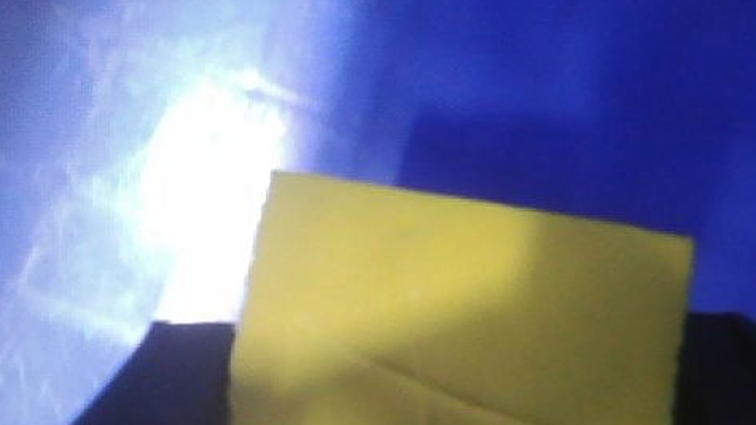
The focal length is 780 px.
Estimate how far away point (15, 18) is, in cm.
18.1
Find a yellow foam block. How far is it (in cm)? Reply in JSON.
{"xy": [452, 371], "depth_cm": 9.2}
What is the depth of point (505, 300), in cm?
9.4
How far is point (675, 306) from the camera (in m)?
0.09
